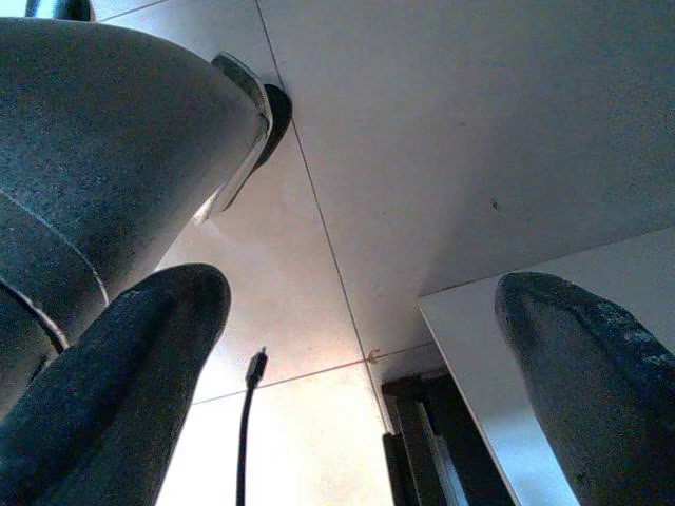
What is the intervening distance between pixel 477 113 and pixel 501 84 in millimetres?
46

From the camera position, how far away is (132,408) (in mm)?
60

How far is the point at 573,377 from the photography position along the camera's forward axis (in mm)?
75

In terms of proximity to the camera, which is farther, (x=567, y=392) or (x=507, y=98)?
(x=507, y=98)

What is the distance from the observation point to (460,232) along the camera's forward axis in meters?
0.65

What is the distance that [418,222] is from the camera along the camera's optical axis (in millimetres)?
642

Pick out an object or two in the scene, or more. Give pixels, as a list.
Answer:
- thin black cable (244, 431)

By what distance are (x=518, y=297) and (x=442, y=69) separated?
1.742 feet

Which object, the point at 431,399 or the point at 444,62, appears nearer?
the point at 444,62

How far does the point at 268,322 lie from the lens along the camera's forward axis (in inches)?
27.13

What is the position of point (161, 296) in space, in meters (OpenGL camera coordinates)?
(-0.031, -0.009, -0.075)

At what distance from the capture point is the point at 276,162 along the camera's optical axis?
61.1 centimetres

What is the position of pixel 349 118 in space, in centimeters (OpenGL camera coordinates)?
(1.6, 17.5, -57.7)

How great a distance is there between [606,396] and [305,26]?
1.857 feet

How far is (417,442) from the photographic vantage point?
604mm

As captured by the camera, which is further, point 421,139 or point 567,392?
point 421,139

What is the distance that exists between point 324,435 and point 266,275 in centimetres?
32.6

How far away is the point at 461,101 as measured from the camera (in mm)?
568
